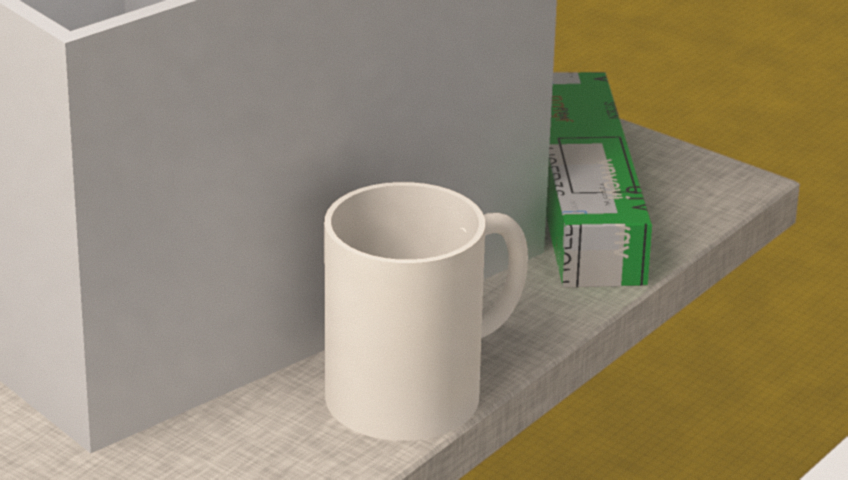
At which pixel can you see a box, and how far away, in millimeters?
[594,188], 1339 millimeters

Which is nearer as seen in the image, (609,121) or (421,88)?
(421,88)

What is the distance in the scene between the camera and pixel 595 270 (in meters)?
1.319

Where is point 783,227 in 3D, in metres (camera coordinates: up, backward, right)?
(0.007, -1.434, 0.210)

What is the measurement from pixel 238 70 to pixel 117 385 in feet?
0.538

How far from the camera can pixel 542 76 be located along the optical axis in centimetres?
129.4

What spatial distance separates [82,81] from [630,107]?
1.948 m

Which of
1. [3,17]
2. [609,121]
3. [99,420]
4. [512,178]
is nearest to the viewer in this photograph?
[3,17]

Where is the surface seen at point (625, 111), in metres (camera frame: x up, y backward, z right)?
(0.156, -2.982, 0.245)

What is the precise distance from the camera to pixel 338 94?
119.8 cm

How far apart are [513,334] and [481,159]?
0.093 m

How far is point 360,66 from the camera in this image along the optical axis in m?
1.201

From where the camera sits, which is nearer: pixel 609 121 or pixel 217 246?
pixel 217 246

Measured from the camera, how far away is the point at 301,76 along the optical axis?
1177mm

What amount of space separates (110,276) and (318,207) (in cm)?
12.5

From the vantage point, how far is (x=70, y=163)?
1105 millimetres

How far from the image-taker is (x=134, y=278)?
1.157 m

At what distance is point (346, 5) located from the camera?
117.8 cm
